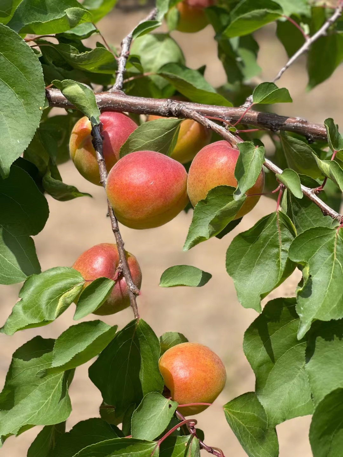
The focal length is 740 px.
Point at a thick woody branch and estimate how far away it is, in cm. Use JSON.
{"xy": [208, 111], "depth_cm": 51.4}
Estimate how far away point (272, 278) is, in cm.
42.4
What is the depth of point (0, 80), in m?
0.433
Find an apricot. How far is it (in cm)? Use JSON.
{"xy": [147, 189], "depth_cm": 45.0}
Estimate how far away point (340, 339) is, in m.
0.404
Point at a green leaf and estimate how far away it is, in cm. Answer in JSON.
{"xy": [279, 362], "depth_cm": 42.8}
